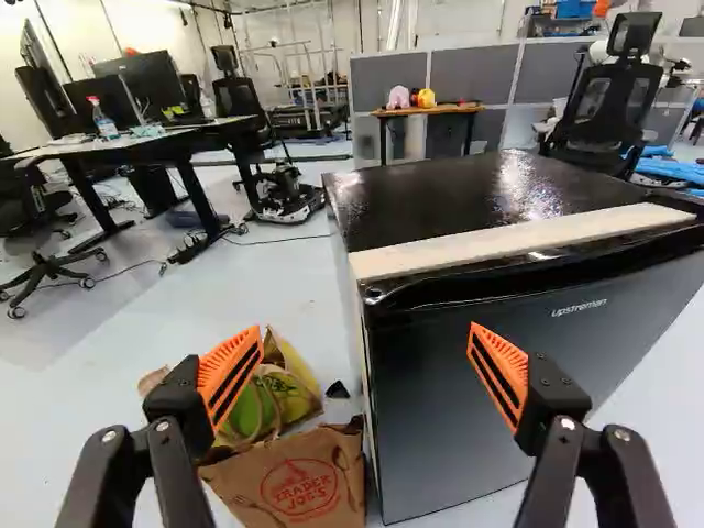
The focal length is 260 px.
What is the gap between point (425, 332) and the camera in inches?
9.80

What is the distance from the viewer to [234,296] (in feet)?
4.781

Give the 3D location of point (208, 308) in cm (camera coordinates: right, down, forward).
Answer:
(-82.3, 17.5, 138.8)

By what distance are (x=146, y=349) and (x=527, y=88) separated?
3.635 m

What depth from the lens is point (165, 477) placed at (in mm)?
86

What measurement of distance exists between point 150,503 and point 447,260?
3.463 feet

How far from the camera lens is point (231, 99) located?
1990 millimetres

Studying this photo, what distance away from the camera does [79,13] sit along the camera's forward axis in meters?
3.963

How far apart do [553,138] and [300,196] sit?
1.871m

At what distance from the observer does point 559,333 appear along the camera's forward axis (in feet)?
0.984

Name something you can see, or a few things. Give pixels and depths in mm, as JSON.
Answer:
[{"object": "yellow bag", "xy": [295, 378], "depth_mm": 793}, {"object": "black fridge", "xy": [472, 199], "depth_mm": 363}, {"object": "brown bag", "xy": [293, 490], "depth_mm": 591}]

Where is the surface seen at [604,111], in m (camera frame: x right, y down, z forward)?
(1.252, -0.852, 1.319)

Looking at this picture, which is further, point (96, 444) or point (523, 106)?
point (523, 106)

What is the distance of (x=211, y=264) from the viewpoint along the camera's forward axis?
175.2cm

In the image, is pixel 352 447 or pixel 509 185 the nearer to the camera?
pixel 509 185

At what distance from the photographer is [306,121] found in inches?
203.08

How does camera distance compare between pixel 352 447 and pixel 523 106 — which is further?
pixel 523 106

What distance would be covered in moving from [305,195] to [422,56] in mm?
1762
